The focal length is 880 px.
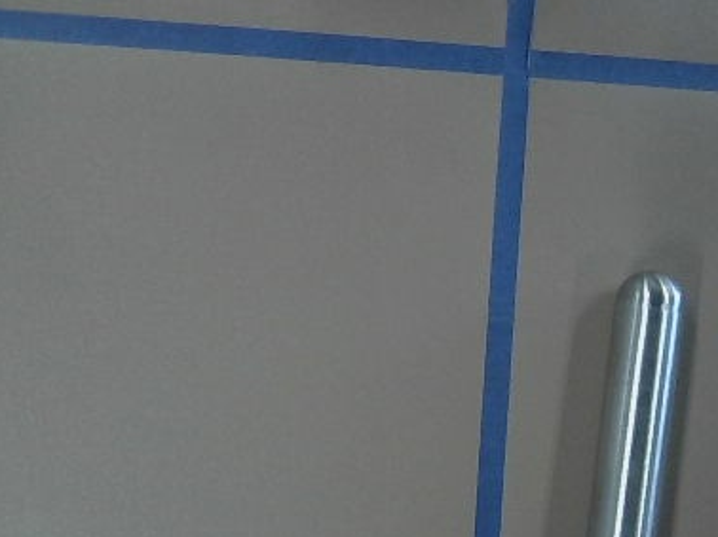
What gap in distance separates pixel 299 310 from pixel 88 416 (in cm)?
8.4

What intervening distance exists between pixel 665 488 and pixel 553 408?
0.052m

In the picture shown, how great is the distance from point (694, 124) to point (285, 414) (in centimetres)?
18.3

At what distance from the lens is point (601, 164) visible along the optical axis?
0.321 meters

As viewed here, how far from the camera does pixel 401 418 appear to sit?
0.320 meters

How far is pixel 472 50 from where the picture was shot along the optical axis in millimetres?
321

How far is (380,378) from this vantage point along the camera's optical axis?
1.051 ft

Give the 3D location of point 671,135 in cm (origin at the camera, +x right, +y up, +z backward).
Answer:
(11.4, 4.9, -32.1)

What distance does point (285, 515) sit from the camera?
0.320m

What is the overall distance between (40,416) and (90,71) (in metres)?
0.123

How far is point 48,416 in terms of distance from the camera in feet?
1.050

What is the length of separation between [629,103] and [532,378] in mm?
106

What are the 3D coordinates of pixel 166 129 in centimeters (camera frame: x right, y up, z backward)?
(-6.7, 4.8, -32.1)

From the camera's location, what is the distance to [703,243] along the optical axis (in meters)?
0.321

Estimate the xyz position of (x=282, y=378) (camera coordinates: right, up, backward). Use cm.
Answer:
(-2.8, -4.0, -32.0)

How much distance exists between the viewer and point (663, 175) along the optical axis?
321 millimetres

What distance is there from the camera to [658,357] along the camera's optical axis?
309 mm
